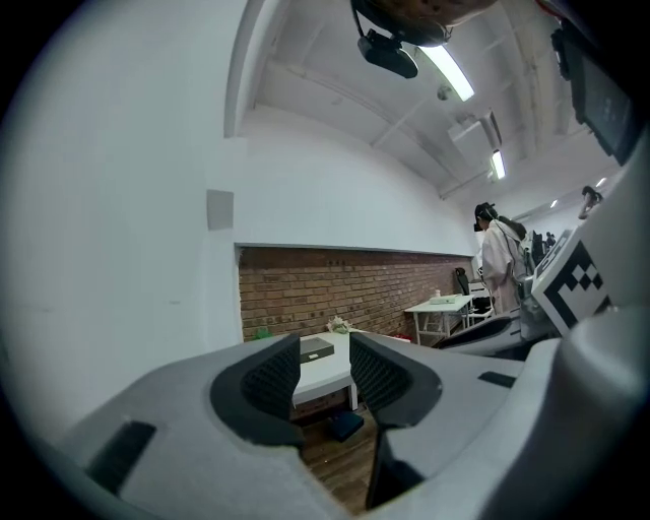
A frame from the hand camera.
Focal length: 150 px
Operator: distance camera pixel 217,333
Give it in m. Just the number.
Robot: 0.66
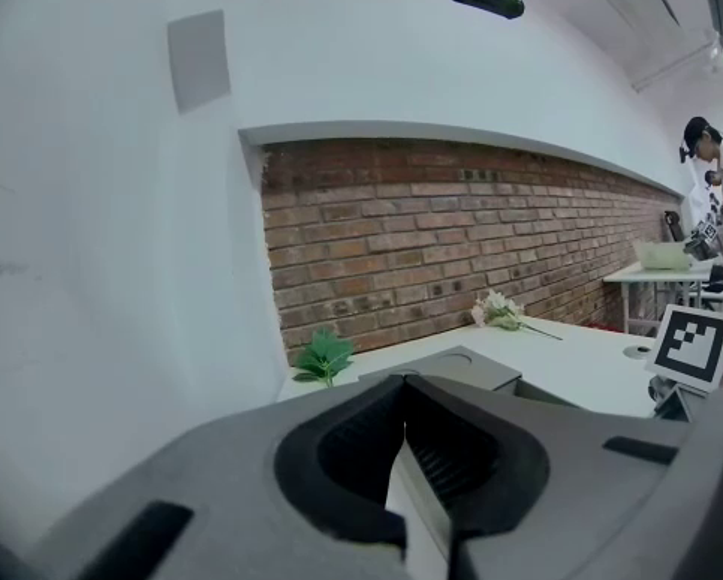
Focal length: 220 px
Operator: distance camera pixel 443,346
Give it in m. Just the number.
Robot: 0.62
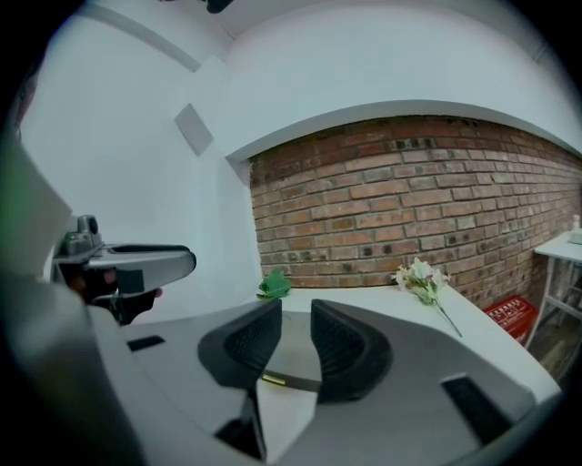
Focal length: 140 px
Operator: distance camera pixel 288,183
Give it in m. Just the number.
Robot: 0.62
